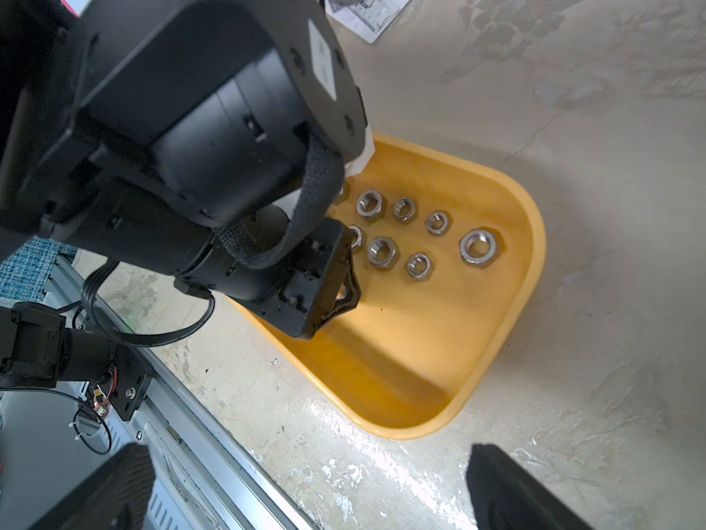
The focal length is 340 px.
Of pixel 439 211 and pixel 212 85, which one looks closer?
pixel 212 85

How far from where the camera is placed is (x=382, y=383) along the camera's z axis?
0.894 ft

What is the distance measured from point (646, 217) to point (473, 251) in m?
0.098

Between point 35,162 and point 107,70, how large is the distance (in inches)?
1.31

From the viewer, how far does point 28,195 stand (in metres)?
0.088

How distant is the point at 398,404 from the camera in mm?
255

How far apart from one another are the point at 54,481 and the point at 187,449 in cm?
28.8

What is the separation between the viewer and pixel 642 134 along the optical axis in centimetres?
24.6

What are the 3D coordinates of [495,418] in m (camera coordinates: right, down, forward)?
(0.093, 0.096, 0.240)

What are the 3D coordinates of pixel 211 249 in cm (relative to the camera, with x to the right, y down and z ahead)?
(-6.4, -0.6, 14.6)

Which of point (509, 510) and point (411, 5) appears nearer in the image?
point (509, 510)

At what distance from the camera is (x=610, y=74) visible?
0.863 ft

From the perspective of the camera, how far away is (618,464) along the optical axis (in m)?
0.210

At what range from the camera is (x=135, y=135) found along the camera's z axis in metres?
0.091

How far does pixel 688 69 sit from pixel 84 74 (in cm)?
32.8

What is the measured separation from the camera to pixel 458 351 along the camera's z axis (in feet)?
0.851

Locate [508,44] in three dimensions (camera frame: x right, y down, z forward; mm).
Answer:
(124, -168, 301)

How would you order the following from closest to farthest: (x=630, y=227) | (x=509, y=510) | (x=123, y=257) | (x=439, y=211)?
(x=509, y=510) < (x=123, y=257) < (x=630, y=227) < (x=439, y=211)

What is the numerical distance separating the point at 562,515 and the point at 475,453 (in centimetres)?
2.7

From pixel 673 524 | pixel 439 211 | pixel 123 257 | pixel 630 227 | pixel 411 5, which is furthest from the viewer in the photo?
pixel 411 5

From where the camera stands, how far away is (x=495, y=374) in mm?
247

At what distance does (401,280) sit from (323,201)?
196mm

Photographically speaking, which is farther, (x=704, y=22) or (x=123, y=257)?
(x=704, y=22)
